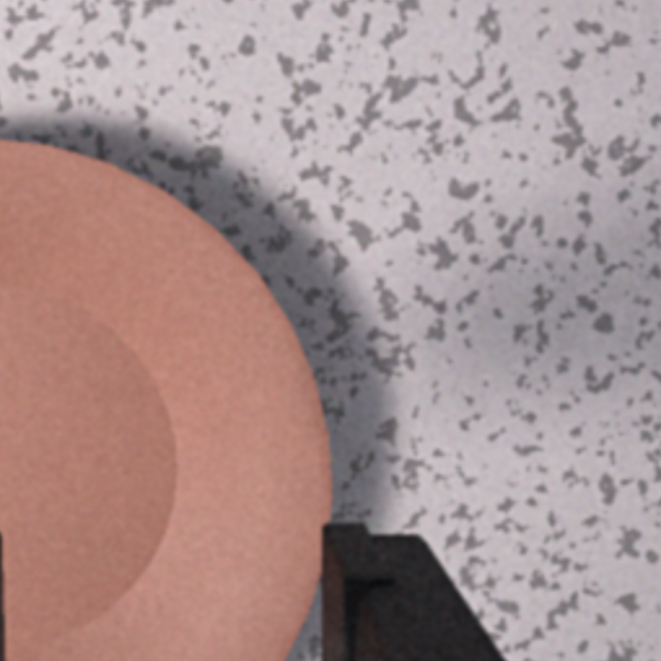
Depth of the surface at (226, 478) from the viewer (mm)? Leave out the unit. 257
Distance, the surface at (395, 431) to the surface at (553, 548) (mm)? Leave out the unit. 51
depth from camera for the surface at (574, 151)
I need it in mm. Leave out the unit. 269
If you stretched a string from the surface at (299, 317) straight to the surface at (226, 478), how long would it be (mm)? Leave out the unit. 44
